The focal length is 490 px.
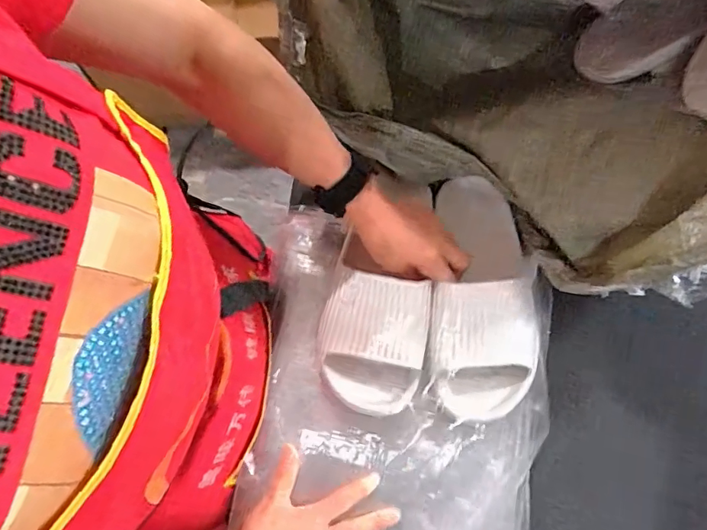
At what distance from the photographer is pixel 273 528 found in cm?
45.1

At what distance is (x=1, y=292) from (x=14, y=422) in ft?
0.145

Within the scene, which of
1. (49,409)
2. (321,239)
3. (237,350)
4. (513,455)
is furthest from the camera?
(321,239)

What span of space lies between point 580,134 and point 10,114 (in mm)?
451

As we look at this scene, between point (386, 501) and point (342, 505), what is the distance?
1.86 inches

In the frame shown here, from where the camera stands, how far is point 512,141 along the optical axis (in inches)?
19.51

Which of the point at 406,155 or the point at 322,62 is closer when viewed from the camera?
the point at 322,62

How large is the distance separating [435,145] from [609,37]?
0.219m

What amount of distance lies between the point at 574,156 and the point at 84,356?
443 mm

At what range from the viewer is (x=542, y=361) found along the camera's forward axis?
48.5 centimetres

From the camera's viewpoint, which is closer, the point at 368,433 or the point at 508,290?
the point at 508,290

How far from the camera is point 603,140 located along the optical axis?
45.3 centimetres

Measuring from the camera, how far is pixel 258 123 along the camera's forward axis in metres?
0.392

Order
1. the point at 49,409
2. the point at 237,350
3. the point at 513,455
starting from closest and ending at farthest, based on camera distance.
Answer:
the point at 49,409 → the point at 237,350 → the point at 513,455

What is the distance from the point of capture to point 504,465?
0.473m

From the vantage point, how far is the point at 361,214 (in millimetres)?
445

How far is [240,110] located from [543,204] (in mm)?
304

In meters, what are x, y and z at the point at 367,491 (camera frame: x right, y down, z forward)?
(0.015, 0.215, 0.476)

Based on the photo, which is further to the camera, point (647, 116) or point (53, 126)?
point (647, 116)

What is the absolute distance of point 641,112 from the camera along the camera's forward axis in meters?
0.437

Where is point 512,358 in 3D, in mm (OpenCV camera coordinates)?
(149, 87, 454)

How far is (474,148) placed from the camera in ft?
1.669

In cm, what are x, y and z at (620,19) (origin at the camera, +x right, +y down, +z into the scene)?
(27.4, -25.2, 48.2)
